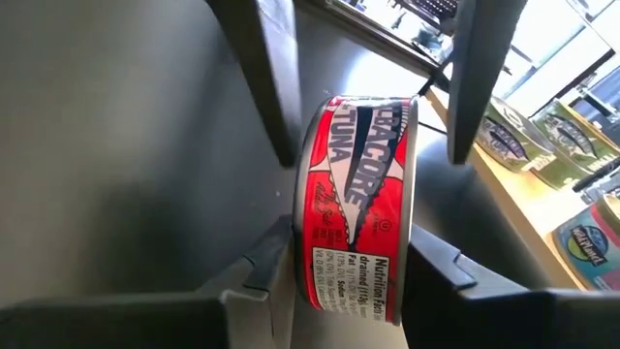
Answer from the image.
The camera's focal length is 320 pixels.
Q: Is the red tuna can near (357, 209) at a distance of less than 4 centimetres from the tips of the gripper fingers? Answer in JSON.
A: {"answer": true}
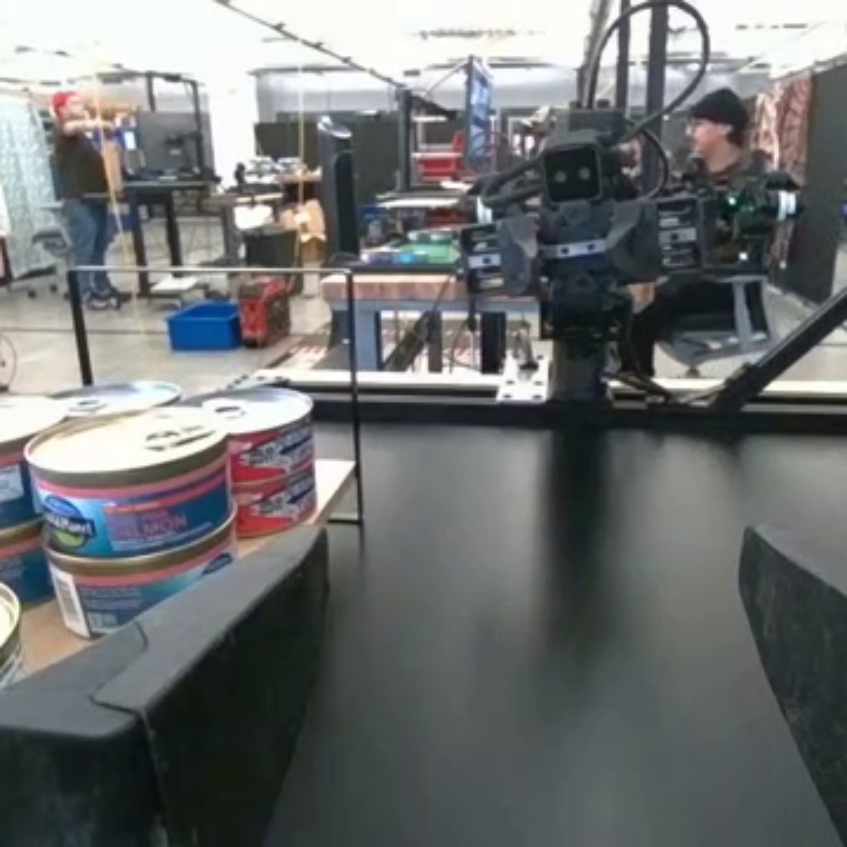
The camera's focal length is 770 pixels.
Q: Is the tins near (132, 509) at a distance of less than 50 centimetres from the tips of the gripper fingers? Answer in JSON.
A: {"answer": true}
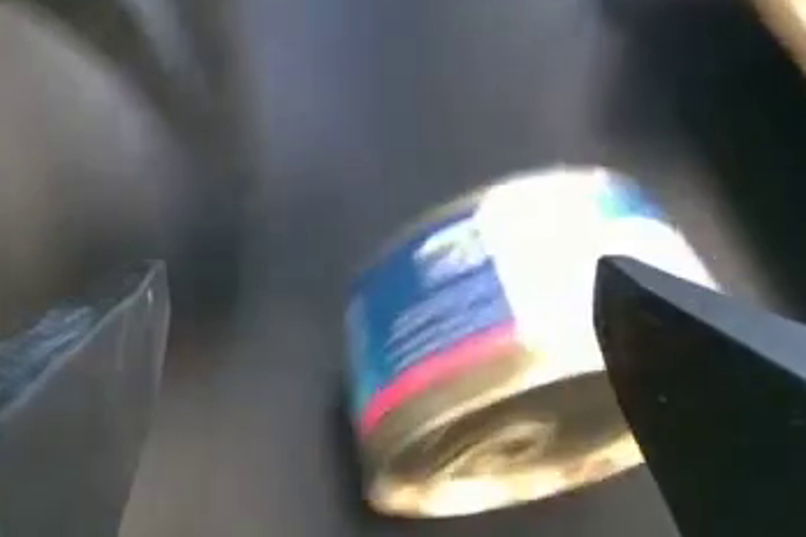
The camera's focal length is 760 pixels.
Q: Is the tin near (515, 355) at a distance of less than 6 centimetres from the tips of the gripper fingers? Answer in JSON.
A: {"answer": true}
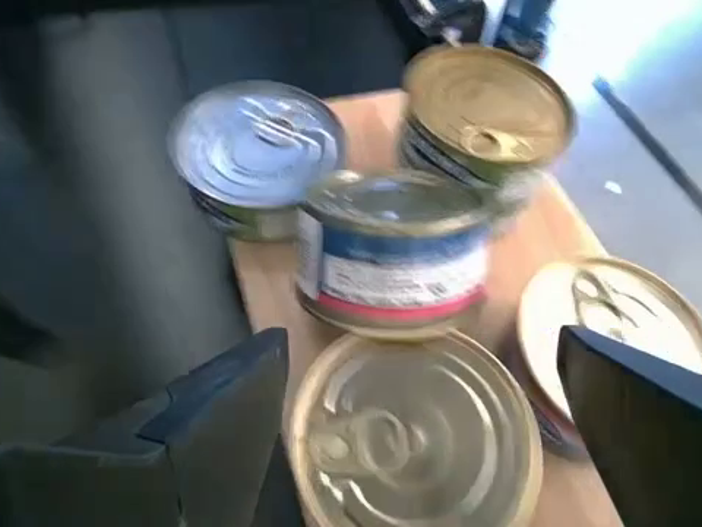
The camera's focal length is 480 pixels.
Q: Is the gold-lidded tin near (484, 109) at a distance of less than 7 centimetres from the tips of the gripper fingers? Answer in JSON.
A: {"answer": false}
